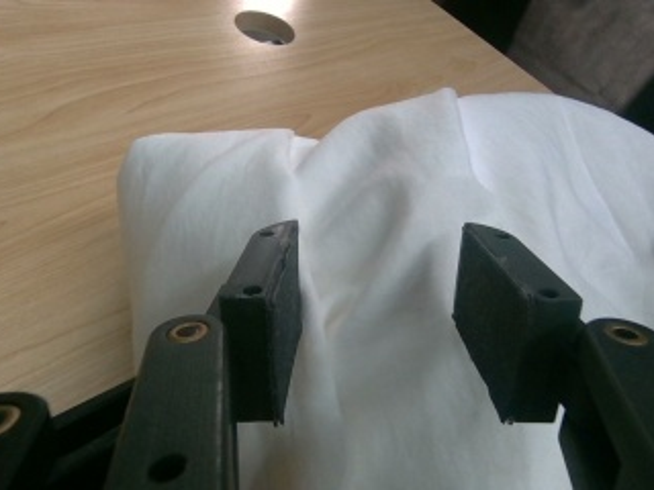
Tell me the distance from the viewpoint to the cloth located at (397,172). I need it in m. approximately 0.150 m
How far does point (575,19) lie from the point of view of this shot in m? approximately 1.090 m
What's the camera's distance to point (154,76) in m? approximately 0.290 m
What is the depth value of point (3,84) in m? approximately 0.250 m
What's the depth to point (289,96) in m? approximately 0.317 m
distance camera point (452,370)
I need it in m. approximately 0.104 m
